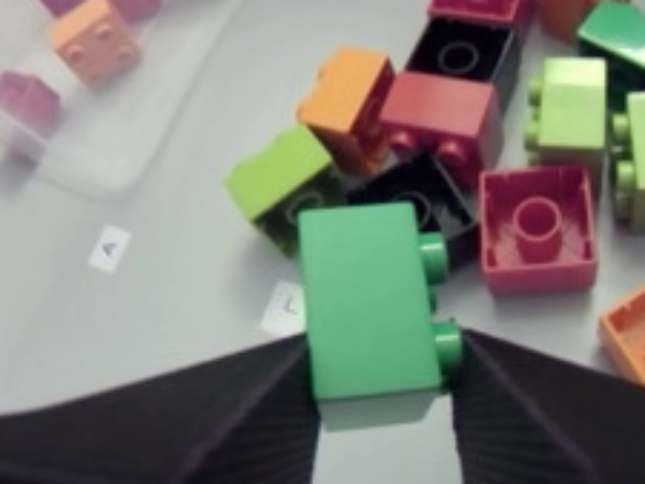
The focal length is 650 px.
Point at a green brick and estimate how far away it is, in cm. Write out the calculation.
Pixel: (374, 296)
Opposite edges: (371, 207), (389, 392)
Size in pixels = √((389 − 371)² + (392 − 207)²) = 186 px
Physical size ≈ 3.1 cm
Depth = focal length × physical size / size in pixels = 650 × 3.1 / 186 = 10.8 cm
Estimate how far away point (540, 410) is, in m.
0.062
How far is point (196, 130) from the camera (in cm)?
25.6
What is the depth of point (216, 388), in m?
0.069
